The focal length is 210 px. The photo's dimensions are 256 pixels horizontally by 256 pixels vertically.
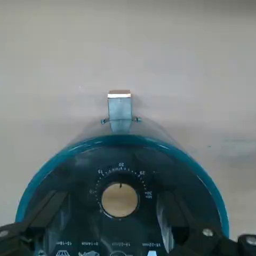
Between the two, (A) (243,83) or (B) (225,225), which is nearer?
(B) (225,225)

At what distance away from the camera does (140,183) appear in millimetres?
189

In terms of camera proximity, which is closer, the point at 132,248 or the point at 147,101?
the point at 132,248

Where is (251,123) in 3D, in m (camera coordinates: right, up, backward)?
(0.269, 0.009, -0.446)

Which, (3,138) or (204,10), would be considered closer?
(204,10)

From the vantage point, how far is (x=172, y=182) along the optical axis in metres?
0.191

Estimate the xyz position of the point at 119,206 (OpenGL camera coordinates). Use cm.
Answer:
(-0.7, -6.7, -17.4)

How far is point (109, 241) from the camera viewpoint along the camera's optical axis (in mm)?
196

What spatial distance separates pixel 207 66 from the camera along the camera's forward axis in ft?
1.424

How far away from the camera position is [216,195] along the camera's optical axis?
19.5 cm

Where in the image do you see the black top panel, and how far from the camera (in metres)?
(132,242), 0.197 metres

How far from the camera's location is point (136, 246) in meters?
0.197

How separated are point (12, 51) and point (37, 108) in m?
0.127

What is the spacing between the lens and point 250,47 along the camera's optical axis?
43.0 centimetres

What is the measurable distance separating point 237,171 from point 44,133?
0.436 metres

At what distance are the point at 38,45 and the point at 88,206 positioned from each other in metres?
0.374

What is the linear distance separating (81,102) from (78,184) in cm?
27.8

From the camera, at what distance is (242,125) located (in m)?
0.447
